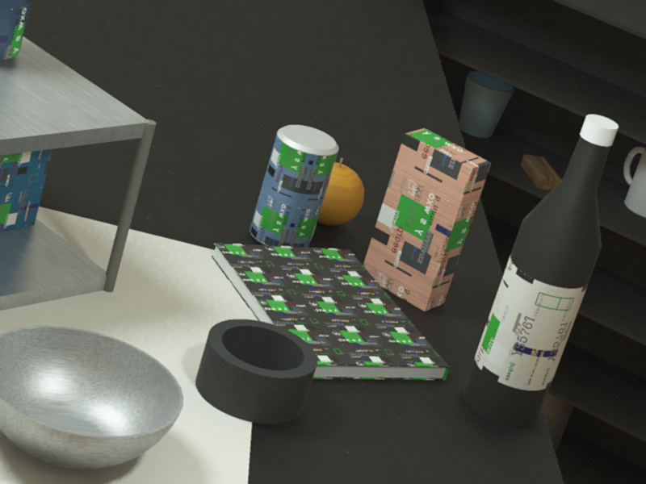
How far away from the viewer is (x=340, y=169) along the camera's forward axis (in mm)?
2093

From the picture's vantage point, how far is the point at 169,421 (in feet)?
5.037

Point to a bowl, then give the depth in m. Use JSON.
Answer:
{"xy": [83, 397], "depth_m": 1.625}

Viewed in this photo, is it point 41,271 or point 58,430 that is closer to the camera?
point 58,430

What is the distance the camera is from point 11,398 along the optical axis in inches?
62.57

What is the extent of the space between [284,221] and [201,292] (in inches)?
6.15

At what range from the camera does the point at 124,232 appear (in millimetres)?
1809

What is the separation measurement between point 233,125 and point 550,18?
1.045 metres

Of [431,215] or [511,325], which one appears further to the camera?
[431,215]

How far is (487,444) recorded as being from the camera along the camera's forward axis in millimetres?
1772

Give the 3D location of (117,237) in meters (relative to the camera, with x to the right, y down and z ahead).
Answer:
(-0.193, -0.004, 1.812)

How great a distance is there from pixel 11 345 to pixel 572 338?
1869 mm

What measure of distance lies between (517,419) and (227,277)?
0.329 m

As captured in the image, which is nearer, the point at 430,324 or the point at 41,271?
the point at 41,271

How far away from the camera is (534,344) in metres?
1.779

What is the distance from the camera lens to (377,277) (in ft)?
6.601

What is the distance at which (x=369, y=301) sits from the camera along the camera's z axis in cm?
193.5

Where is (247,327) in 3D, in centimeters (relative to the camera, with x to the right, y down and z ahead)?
(-6.8, 7.8, 174.6)
